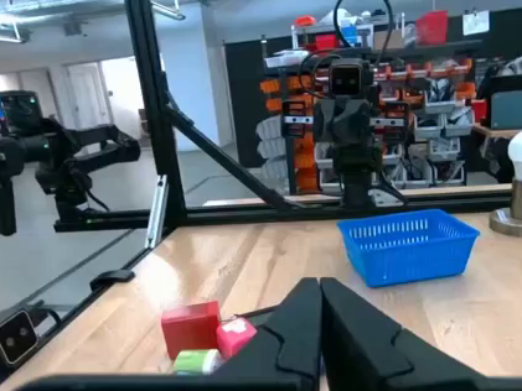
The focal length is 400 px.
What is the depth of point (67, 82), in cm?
422.0
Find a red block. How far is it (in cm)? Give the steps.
Pixel: (190, 322)
Endpoints: (165, 336), (218, 323)
Size in pixels = sqrt((218 - 165)**2 + (336 - 323)**2) = 55 px
Actual size ~ 5.1 cm
Depth = focal length * actual size / size in pixels = 400 * 5.1 / 55 = 37.1 cm
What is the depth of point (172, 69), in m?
4.375
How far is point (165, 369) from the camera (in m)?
0.387
